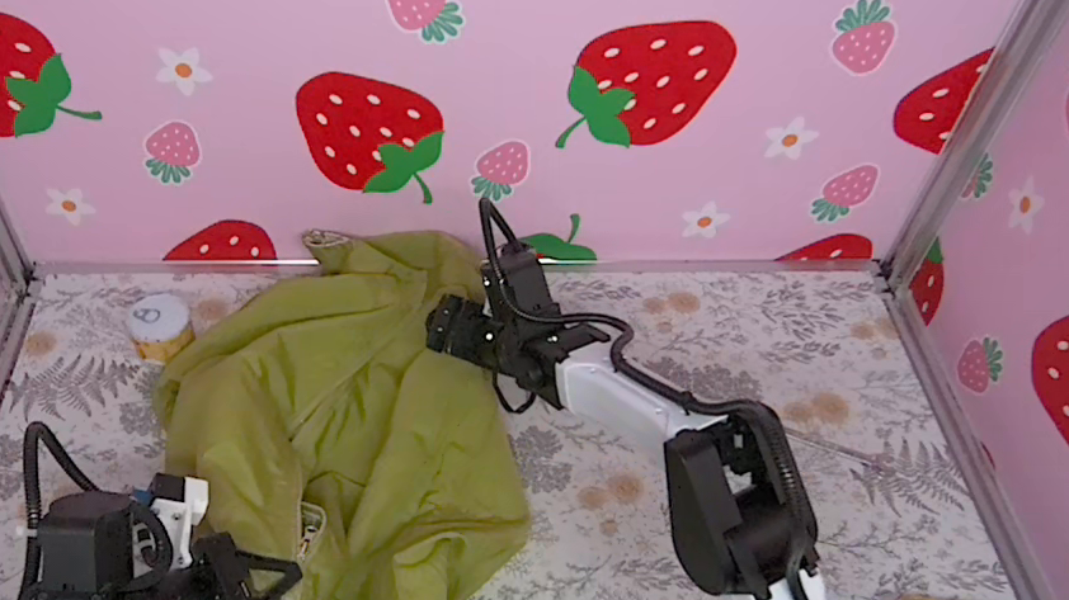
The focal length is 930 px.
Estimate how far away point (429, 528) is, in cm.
96.4
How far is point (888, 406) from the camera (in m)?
1.102
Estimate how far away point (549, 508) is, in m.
1.009
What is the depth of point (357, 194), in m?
1.186
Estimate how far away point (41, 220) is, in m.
1.207
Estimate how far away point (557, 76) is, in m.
1.062
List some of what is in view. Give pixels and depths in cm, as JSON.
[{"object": "green zip-up jacket", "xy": [338, 412], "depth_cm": 105.2}, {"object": "small white yellow cup", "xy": [158, 325], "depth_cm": 111.2}]
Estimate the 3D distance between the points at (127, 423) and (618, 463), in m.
0.571
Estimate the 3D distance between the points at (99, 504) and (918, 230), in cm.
107.6
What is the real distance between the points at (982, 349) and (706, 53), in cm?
48.8
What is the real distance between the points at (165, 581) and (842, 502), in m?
0.731
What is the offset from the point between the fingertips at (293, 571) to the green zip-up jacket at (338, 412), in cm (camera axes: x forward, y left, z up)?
24.9, -1.9, 12.2
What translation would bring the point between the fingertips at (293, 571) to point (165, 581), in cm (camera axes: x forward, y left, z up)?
-9.3, 8.6, 1.4
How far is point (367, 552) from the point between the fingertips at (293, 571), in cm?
15.5
